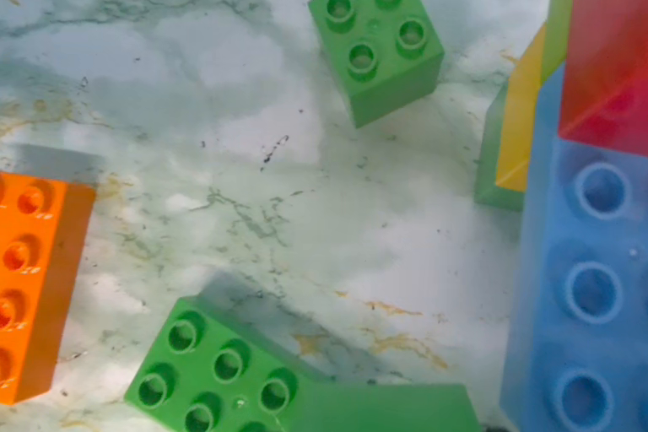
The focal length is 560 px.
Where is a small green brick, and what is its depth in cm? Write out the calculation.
Location: (378, 37)
Edges: (331, 65), (429, 19)
Apparent span = sqrt((429 - 331)^2 + (65 - 19)^2) = 108 px
Real span: about 3.1 cm
Distance from the camera = focal length * real span / apparent span = 560 * 3.1 / 108 = 16.1 cm
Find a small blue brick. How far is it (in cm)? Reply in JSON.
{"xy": [609, 385], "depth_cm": 9.6}
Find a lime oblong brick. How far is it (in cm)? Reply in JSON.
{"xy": [221, 385], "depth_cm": 16.8}
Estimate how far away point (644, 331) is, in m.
0.098
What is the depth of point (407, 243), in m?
0.195
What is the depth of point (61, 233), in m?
0.182
